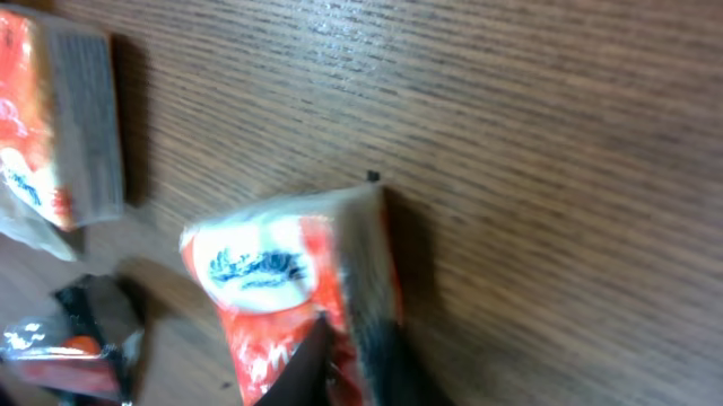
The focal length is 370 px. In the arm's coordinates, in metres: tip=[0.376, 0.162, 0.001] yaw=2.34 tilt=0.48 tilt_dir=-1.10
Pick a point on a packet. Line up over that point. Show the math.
Packet: at (287, 259)
Going straight down, the gripper lands at: (357, 336)
Error right in the image ~ -0.012 m
Error up in the image ~ 0.025 m
Image right, in the arm's axes = (cos(yaw), sin(yaw)) = (cos(2.34), sin(2.34)) = (-0.696, 0.718)
Image up, in the arm's axes = (-sin(yaw), cos(yaw)) = (-0.718, -0.696)
Move = error right * image right + error up * image up = -0.012 * (-0.696, 0.718) + 0.025 * (-0.718, -0.696) = (-0.010, -0.026) m
New position = tip + move = (0.376, 0.162) + (-0.010, -0.026) = (0.366, 0.136) m
Distance to move = sqrt((-0.010)**2 + (-0.026)**2) = 0.028 m
Already lined up (within 0.02 m)? 0.028 >= 0.02, so no
